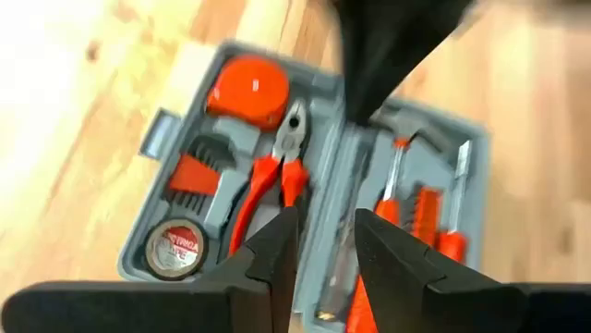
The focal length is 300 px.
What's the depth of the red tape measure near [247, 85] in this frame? Approximately 24.2 cm
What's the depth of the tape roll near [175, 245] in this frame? Approximately 21.1 cm
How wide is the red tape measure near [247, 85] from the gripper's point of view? Approximately 5.9 cm
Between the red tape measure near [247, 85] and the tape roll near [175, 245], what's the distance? Approximately 13.3 cm
